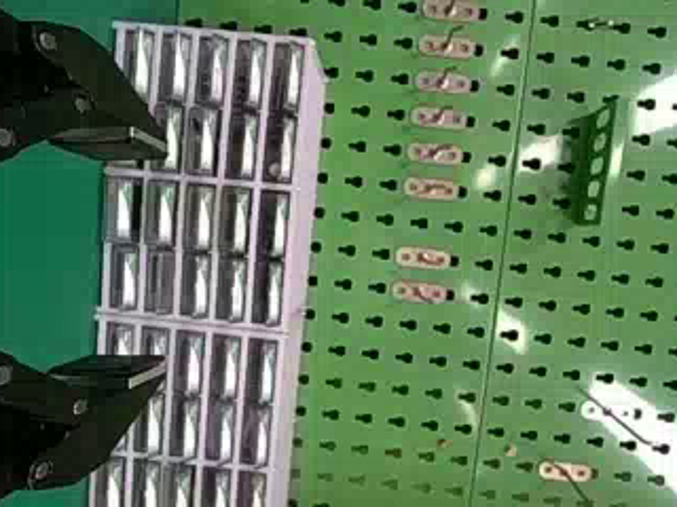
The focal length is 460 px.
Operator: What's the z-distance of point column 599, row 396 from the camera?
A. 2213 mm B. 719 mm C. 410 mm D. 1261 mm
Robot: B
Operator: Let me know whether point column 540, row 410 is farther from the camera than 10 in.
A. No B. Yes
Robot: B
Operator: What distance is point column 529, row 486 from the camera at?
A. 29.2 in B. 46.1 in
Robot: A
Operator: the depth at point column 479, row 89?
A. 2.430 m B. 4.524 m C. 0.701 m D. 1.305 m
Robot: C
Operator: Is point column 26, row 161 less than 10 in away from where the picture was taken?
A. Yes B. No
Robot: B
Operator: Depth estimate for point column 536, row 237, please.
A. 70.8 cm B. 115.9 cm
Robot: A
